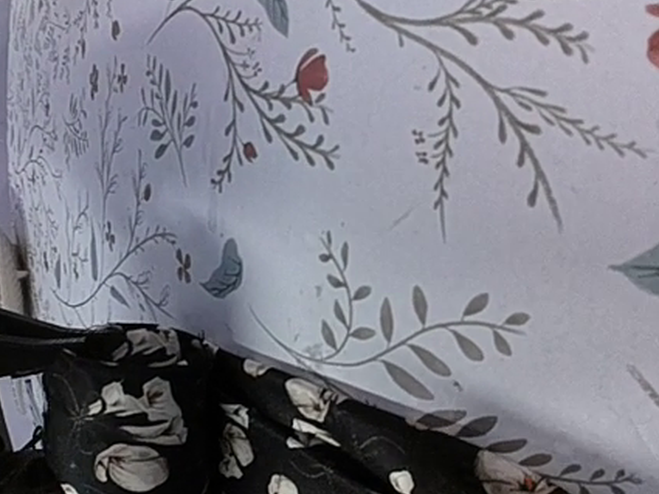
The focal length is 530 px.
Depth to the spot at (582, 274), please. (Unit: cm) Maybe 7.2 cm.
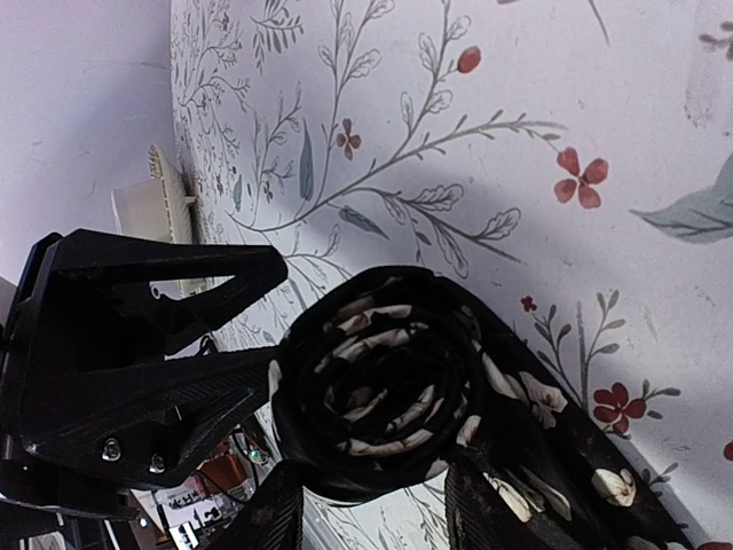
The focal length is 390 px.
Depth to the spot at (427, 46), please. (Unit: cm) Maybe 9.0 cm.
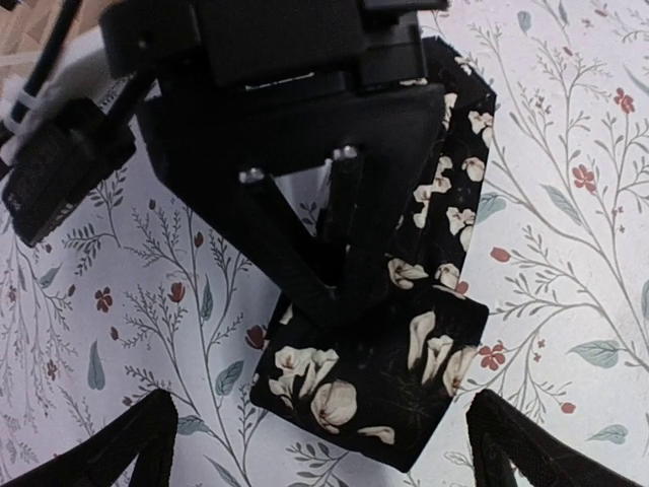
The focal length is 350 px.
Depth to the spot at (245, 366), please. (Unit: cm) Maybe 15.9 cm.
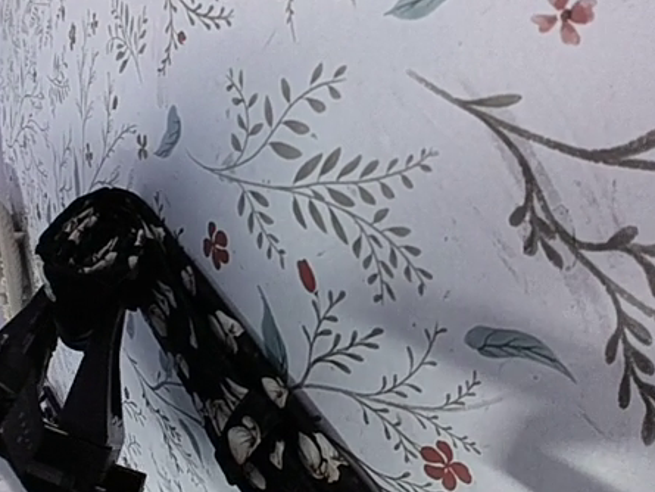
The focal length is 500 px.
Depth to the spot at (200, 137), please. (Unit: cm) Maybe 16.7 cm.
